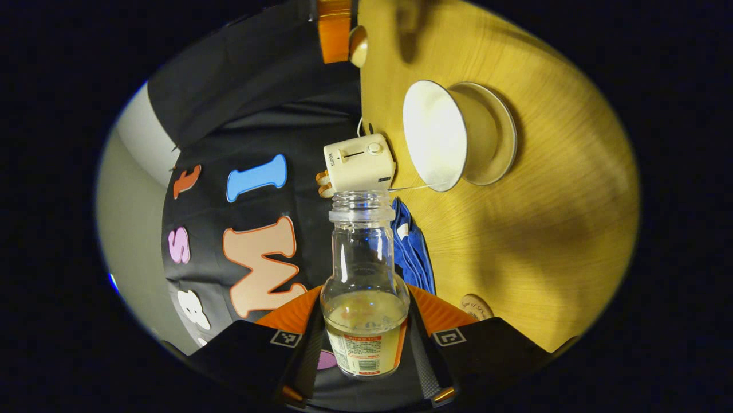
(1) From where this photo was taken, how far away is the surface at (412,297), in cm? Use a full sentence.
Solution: Along the camera's viewing axis, the surface at (412,297) is 10.9 centimetres out.
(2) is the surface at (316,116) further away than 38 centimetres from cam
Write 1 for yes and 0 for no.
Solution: 1
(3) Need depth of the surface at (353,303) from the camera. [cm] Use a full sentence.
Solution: The picture puts the surface at (353,303) at a depth of 9.2 centimetres.
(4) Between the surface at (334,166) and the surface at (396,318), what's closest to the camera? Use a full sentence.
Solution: In the depth comparison of the surface at (334,166) and the surface at (396,318), the closer one is the surface at (396,318).
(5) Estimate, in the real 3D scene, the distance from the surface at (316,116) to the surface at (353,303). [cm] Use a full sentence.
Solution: From the surface at (316,116) to the surface at (353,303) it is 72.2 centimetres.
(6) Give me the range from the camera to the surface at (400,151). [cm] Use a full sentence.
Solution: From where the picture was taken, the surface at (400,151) is about 36.6 centimetres away.
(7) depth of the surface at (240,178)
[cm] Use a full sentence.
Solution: The z-distance from the camera to the surface at (240,178) is 55.4 centimetres.
